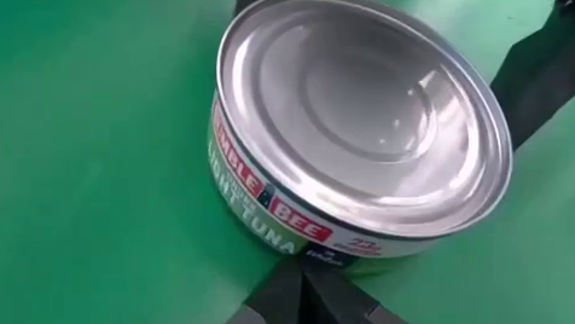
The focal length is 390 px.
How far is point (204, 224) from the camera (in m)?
0.115
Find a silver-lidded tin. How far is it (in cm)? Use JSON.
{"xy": [359, 145], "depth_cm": 9.8}
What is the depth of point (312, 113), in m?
0.099
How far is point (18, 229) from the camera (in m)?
0.101
